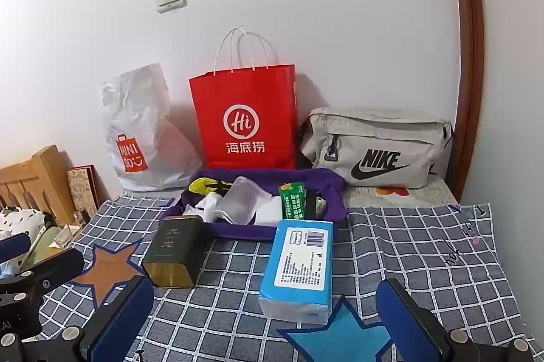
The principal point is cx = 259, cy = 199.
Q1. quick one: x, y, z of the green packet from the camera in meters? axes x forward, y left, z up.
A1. (0.526, -0.053, 0.021)

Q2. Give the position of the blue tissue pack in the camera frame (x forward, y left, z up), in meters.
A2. (0.326, -0.040, -0.100)

